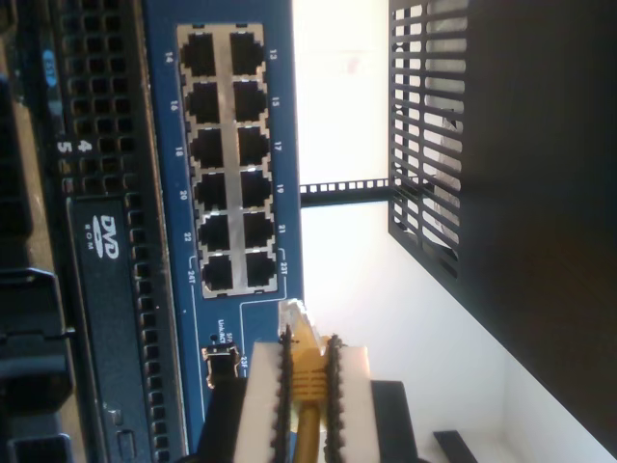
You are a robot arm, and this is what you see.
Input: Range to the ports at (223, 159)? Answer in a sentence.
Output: The ports at (223, 159) sits 20 cm from the camera.
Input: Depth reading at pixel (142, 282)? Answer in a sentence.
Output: Looking through the camera, pixel (142, 282) is about 19 cm away.
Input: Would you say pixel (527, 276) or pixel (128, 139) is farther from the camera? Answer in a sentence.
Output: Between pixel (527, 276) and pixel (128, 139), the object deeper in the scene is pixel (527, 276).
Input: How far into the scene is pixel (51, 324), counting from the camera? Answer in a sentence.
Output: Pixel (51, 324) sits 19 cm from the camera.
